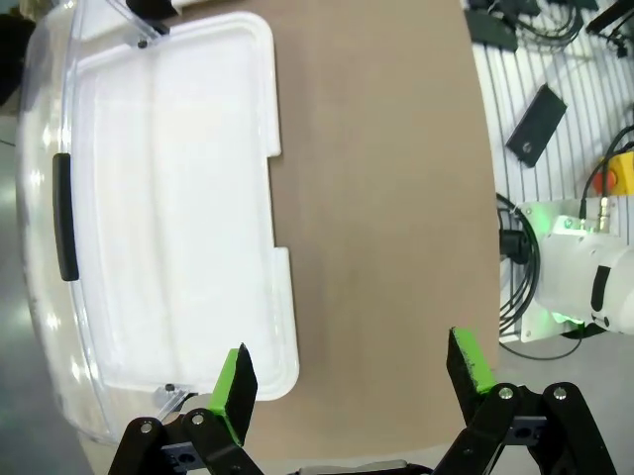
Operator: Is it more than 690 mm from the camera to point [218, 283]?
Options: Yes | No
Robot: No
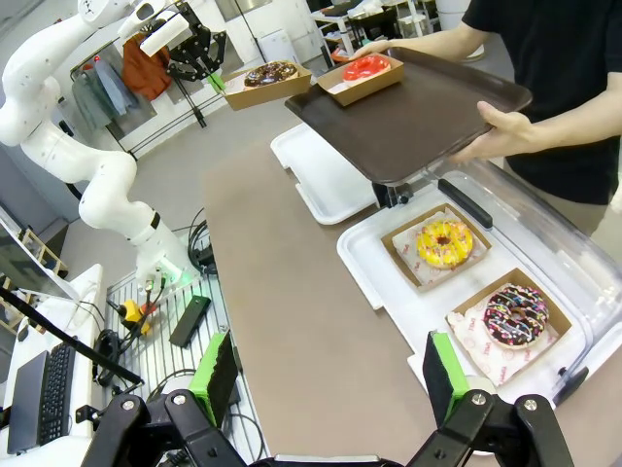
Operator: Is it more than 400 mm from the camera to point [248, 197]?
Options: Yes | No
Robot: Yes
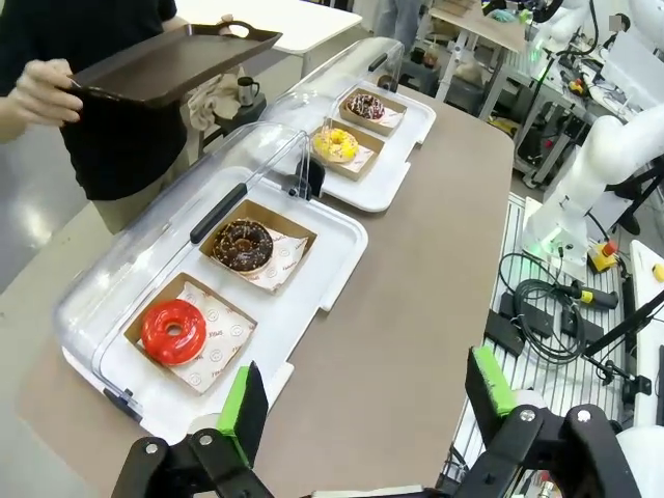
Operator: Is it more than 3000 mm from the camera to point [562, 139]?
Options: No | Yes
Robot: No
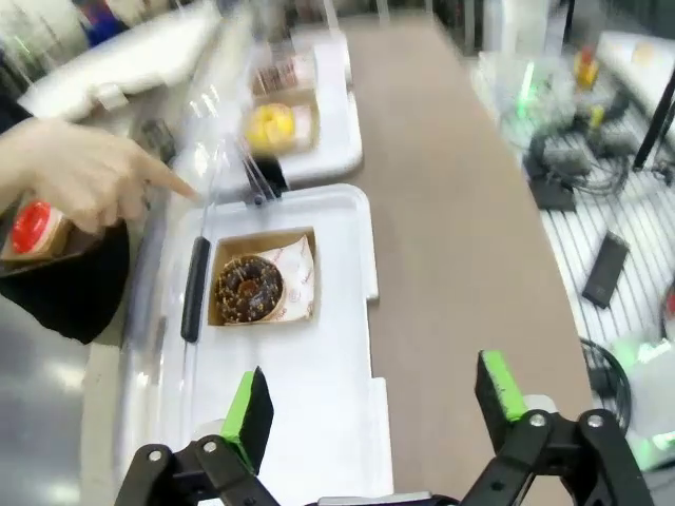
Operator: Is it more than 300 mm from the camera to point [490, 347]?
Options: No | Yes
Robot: Yes
